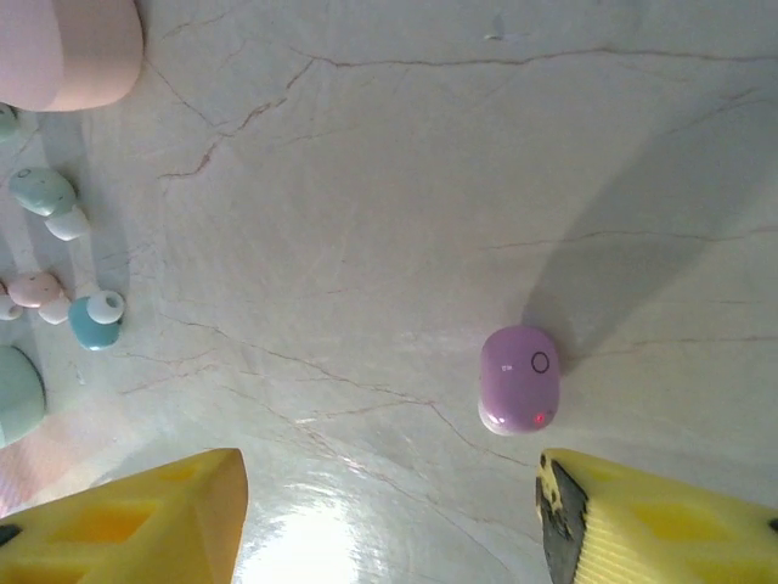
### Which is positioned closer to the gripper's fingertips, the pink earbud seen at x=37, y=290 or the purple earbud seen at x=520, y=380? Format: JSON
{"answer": "purple earbud"}

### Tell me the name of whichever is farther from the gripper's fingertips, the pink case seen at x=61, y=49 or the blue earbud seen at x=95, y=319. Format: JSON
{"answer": "blue earbud"}

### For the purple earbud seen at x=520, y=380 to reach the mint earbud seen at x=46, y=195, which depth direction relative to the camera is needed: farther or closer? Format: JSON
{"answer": "farther"}

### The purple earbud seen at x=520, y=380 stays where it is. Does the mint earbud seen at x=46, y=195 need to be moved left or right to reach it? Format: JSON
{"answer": "right"}

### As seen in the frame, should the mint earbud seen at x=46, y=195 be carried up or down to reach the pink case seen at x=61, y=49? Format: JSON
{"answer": "up"}

